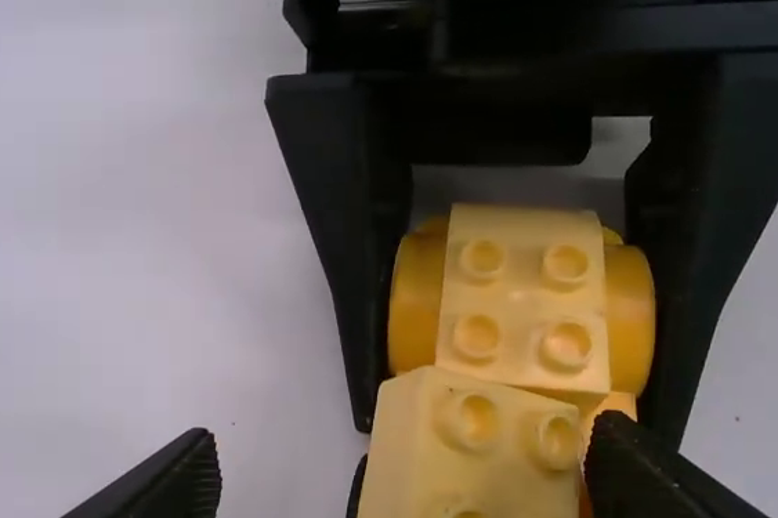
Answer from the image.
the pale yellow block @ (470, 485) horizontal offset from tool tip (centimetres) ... 1 to the right
